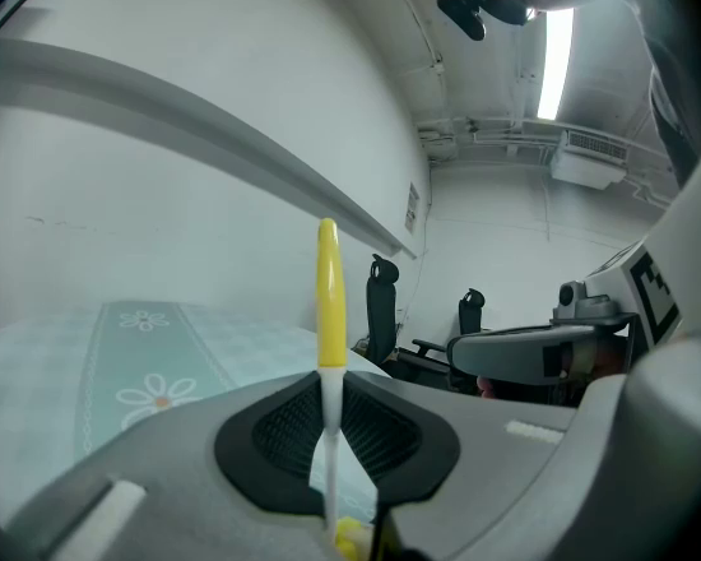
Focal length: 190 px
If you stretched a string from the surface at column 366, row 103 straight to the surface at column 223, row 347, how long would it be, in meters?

~1.767 meters

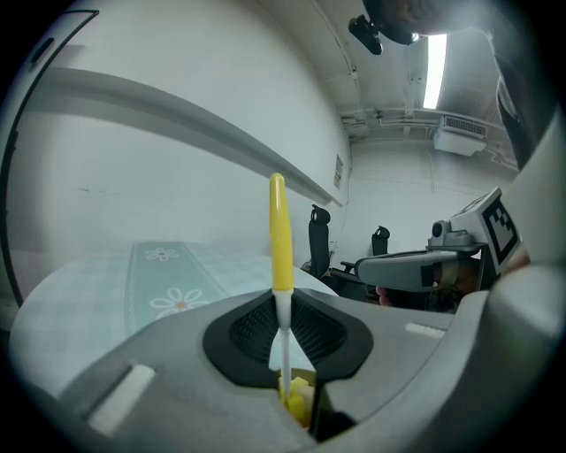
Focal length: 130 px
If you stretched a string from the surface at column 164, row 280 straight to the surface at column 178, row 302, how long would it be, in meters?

~0.123 meters

